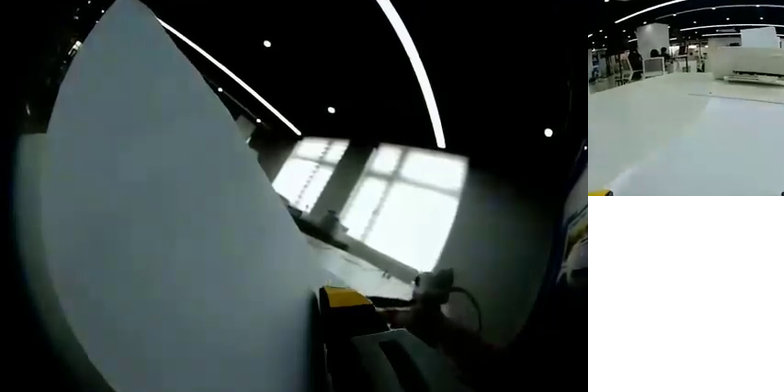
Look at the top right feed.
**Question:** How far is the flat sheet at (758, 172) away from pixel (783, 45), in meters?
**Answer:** Roughly 6.610 meters.

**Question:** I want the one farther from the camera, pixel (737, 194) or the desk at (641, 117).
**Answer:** The desk at (641, 117).

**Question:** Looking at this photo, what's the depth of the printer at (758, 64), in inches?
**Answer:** Roughly 25.4 inches.

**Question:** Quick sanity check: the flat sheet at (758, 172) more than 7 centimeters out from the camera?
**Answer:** Yes.

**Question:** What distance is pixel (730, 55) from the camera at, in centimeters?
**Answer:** Roughly 67.1 centimeters.

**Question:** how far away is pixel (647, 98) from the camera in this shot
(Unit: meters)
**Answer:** Roughly 0.466 meters.

